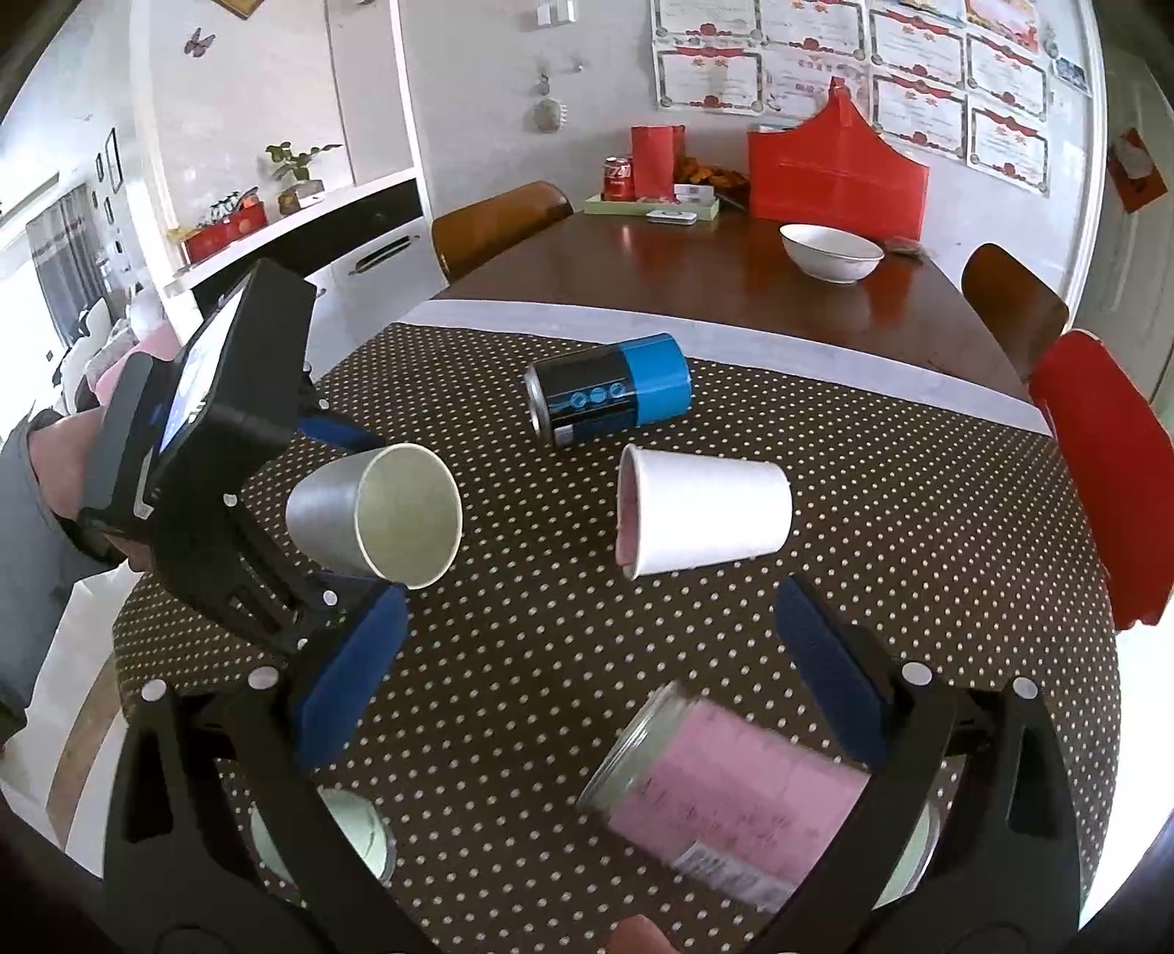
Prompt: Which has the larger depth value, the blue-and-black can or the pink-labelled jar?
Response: The blue-and-black can

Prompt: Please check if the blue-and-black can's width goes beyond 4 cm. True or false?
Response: True

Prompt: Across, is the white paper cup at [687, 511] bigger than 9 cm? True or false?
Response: False

